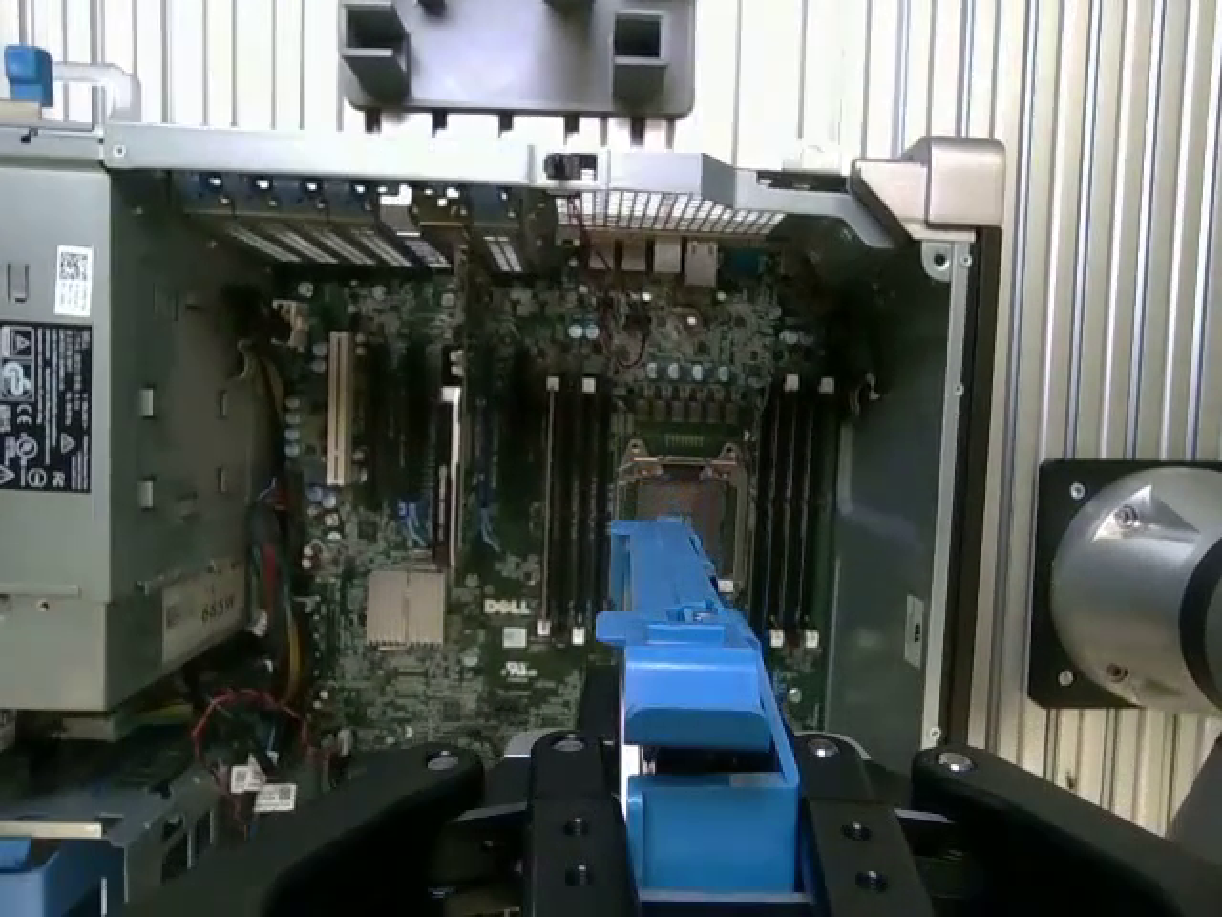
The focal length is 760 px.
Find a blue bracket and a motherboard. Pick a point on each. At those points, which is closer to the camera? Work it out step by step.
Blue bracket: pixel (715, 831), depth ≈ 10.0 cm
Motherboard: pixel (405, 438), depth ≈ 44.1 cm
Compare the depths: 10.0 < 44.1
Closer: blue bracket
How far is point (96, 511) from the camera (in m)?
0.29
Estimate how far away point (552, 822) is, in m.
0.09
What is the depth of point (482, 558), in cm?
45.0
